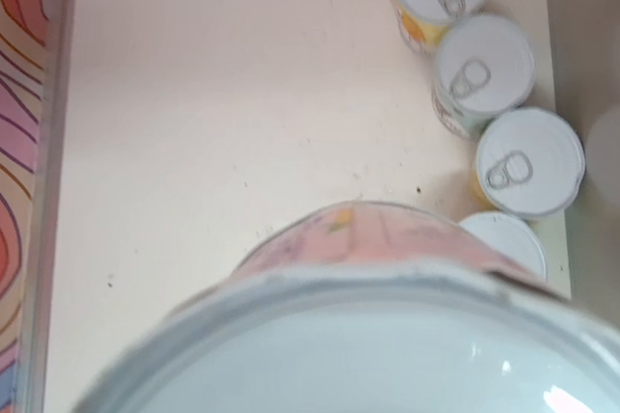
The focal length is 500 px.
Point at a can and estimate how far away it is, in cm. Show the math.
Position in the image: (483, 63)
Edge pixels: (450, 31), (507, 111)
Span in pixels = sqrt((507 - 450)^2 + (111 - 31)^2) = 98 px
True span ≈ 7.1 cm
Depth = focal length * true span / span in pixels = 500 * 7.1 / 98 = 36.2 cm
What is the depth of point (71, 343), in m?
0.427
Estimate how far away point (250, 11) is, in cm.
46.6
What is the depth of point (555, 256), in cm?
39.6
